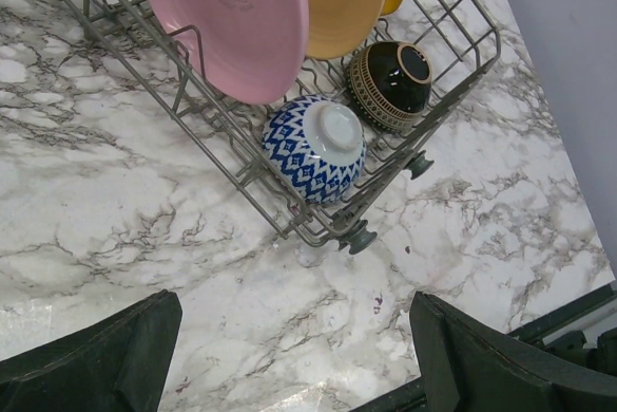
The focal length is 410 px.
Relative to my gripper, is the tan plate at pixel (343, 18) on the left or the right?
Right.

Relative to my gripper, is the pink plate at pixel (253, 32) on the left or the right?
Left.

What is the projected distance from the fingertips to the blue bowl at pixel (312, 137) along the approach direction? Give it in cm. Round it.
25 centimetres.

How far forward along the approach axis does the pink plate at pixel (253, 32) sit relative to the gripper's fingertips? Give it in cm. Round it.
27 centimetres.

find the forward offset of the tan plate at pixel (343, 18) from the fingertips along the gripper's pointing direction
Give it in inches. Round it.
14 inches.

